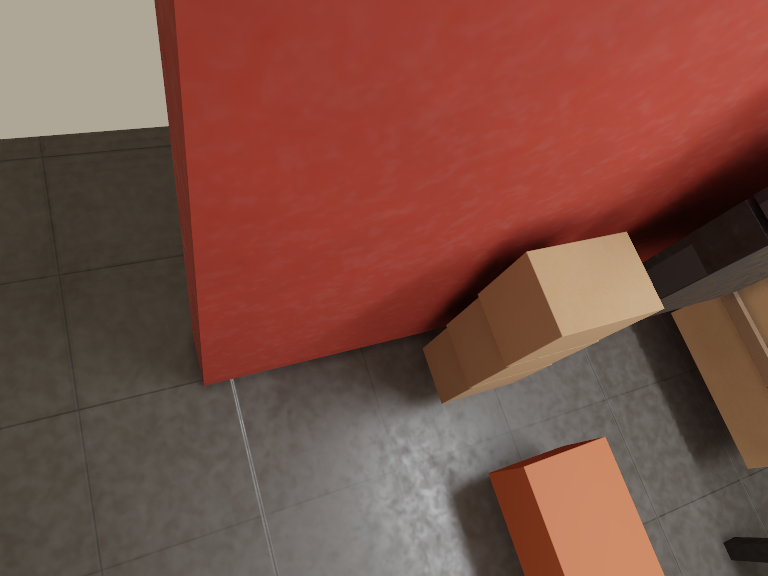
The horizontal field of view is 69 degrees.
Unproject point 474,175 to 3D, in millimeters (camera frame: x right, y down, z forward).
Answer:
(175, -217, 1068)

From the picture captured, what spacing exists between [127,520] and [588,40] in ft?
5.999

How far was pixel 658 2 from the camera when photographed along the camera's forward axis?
749 mm

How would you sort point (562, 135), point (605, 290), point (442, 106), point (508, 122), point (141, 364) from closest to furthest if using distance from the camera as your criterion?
point (442, 106), point (508, 122), point (562, 135), point (605, 290), point (141, 364)

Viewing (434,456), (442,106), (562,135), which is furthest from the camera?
(434,456)

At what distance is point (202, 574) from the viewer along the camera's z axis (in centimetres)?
175.5

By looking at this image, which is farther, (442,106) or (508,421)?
(508,421)

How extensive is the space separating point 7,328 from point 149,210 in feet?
2.093

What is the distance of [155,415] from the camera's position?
1894 mm

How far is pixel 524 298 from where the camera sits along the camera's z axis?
1374 millimetres

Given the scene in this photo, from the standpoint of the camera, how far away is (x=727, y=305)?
2.083 metres

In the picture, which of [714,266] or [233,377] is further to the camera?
[233,377]

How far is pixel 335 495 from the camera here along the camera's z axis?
1.954 meters

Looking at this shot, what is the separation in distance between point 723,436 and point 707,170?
5.152ft

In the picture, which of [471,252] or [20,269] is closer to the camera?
[471,252]

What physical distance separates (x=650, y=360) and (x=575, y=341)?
1.333m

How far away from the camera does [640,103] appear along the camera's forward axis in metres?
1.004

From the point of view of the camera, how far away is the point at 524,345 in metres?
1.412

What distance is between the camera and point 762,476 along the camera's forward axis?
2.476 metres

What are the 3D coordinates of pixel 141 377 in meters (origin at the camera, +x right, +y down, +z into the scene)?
(-0.844, 0.312, 1.927)

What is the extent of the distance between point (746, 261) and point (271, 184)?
123.5 cm

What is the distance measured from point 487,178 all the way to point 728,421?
1.762 meters

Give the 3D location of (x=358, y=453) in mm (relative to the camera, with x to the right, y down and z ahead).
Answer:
(-94, 607, 2031)
